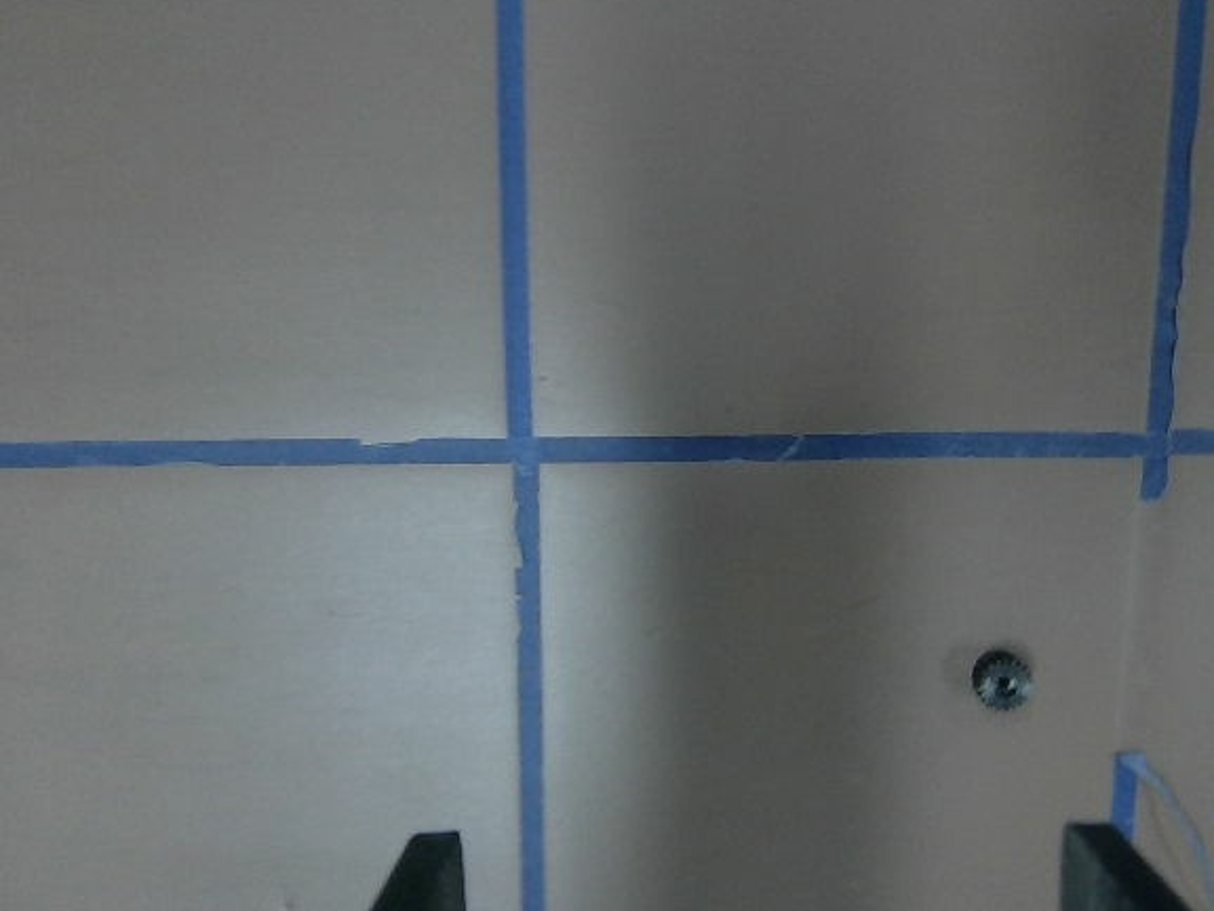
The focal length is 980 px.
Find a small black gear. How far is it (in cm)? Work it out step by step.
Position in the image: (1004, 682)
Edge pixels: (972, 680), (1031, 680)
Apparent size = 1031 - 972 = 59 px
Real size ≈ 2.2 cm
Distance from the camera = focal length * real size / apparent size = 980 * 2.2 / 59 = 36.5 cm
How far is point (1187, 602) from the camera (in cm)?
38.3
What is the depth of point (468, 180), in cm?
36.2
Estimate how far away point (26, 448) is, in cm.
38.2
